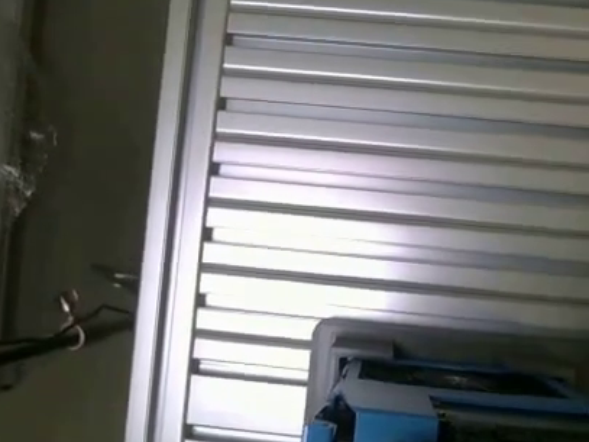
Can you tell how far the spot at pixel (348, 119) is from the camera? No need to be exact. 345 mm
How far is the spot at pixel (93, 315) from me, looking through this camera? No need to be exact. 519 mm
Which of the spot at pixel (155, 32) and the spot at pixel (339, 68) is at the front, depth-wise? The spot at pixel (339, 68)
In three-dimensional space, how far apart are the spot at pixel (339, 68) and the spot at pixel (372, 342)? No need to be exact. 164 mm
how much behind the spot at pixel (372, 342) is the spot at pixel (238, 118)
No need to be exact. 47 mm
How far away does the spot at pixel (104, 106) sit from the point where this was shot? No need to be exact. 1257 mm
